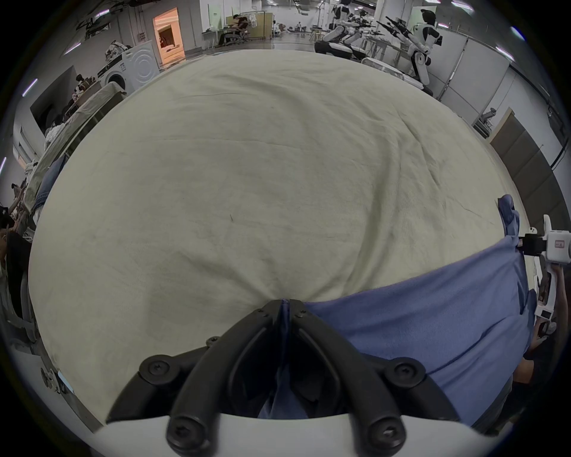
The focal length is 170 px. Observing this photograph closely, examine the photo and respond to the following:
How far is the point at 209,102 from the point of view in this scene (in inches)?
7.03

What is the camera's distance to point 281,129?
0.16 metres

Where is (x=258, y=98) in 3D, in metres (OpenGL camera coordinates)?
(-0.036, 0.178, -0.182)

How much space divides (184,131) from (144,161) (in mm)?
60

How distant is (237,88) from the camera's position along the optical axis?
7.89 inches

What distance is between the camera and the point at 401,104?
9.12 inches

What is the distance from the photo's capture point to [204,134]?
0.507 ft

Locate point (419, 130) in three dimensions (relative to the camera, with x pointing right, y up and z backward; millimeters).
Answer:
(222, 165, -190)

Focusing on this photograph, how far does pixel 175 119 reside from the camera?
0.536ft

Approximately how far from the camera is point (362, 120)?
0.577ft

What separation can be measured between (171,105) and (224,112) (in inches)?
5.14

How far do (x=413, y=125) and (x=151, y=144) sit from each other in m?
0.39

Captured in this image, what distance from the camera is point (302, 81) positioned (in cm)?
22.2

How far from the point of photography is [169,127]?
0.516 ft

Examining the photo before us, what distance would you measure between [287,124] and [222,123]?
7.4cm

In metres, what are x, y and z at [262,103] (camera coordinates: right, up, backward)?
(-0.030, 0.159, -0.175)
